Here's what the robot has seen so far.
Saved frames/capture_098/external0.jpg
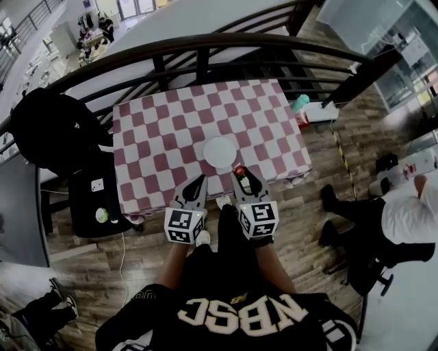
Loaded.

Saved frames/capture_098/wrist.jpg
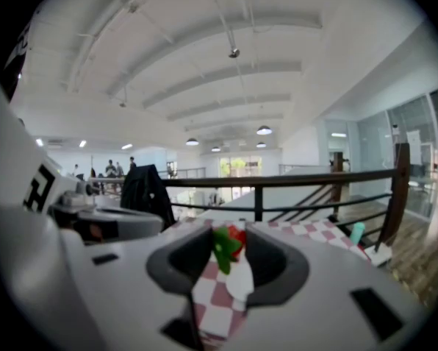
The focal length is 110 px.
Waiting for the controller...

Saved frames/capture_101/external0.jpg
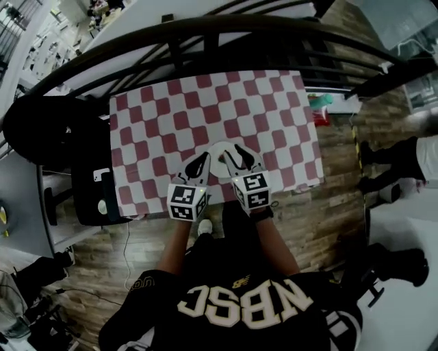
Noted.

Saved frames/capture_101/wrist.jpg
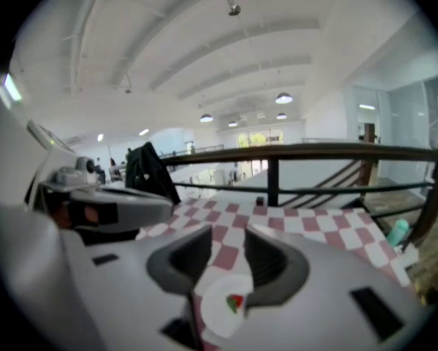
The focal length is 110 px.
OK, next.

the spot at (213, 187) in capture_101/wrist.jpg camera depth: 0.74 metres
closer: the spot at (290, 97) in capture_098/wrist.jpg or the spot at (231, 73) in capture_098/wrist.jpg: The spot at (231, 73) in capture_098/wrist.jpg
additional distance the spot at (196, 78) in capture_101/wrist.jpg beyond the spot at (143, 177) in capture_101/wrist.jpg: 2.61 metres
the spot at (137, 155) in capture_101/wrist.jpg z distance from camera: 0.71 metres
